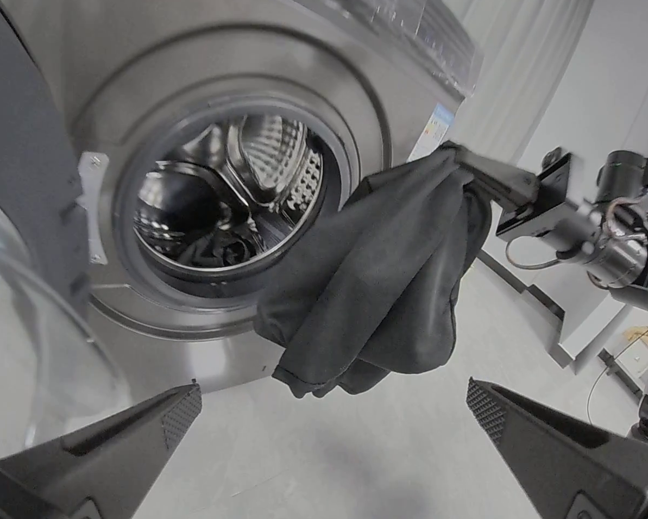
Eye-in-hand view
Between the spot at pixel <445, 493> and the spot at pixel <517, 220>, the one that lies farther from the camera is the spot at pixel <445, 493>.
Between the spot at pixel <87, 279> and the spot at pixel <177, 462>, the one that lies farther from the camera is the spot at pixel <177, 462>.
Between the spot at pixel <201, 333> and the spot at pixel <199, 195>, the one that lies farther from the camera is the spot at pixel <199, 195>.
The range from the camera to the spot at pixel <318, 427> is 0.638m.
